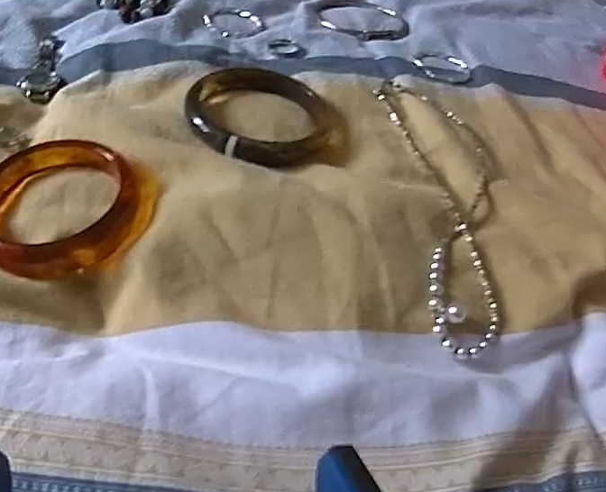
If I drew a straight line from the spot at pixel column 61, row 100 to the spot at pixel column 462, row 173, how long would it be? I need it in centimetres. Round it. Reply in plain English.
My estimate is 21 centimeters.
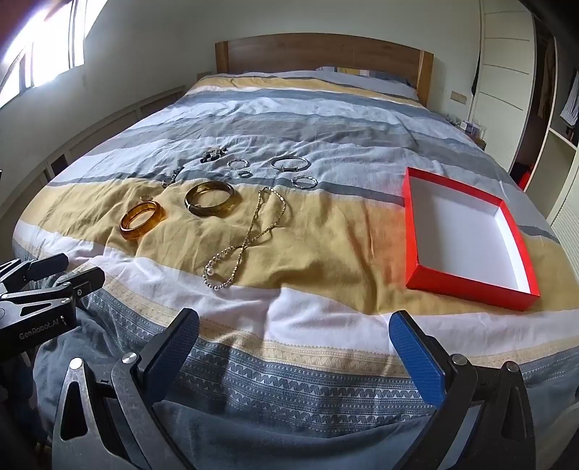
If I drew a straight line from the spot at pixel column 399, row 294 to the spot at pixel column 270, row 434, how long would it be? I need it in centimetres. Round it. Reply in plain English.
My estimate is 18 centimeters.
